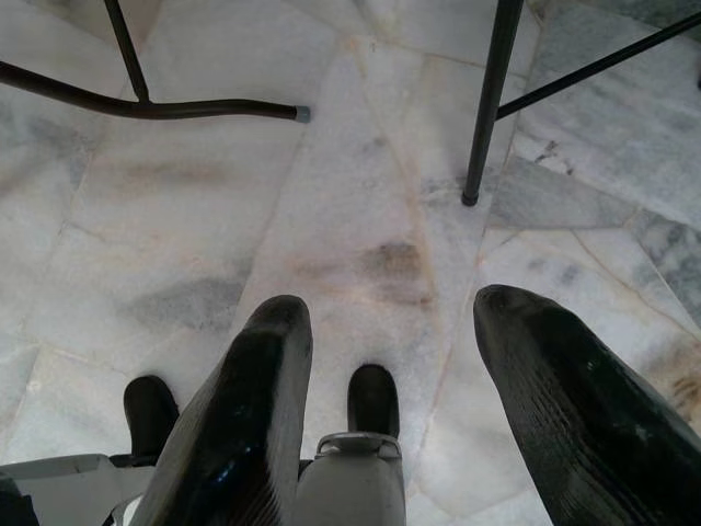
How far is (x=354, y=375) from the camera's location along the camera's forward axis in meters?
0.64

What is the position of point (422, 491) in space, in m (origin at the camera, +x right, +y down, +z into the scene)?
(0.098, 0.321, 0.619)

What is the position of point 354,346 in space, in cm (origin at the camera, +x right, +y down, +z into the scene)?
(0.4, 12.5, 65.2)

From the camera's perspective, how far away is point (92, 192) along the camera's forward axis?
0.72 m

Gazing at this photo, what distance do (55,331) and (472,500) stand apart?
2.191 ft

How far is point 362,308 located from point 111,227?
42.1 centimetres

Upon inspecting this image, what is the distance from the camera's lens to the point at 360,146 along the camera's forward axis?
0.70 metres

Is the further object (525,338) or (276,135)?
(276,135)

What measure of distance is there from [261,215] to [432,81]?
1.150ft

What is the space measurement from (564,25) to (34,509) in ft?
2.95

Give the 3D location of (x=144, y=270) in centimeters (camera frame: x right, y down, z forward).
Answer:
(-32.4, 1.3, 68.9)

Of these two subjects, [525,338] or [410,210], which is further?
[410,210]

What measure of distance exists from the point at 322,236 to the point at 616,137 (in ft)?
1.58

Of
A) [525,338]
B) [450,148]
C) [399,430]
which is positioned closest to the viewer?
[525,338]

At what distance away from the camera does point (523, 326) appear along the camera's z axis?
78mm

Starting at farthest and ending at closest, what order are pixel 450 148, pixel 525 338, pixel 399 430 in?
pixel 450 148
pixel 399 430
pixel 525 338

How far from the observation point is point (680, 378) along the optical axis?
2.085 ft

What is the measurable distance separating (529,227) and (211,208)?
492 mm

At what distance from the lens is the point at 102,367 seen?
66.6cm

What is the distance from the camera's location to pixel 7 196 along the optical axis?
2.385 feet

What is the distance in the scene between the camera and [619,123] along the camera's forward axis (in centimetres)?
68.8

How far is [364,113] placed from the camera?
714 mm

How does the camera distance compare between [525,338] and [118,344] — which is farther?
[118,344]
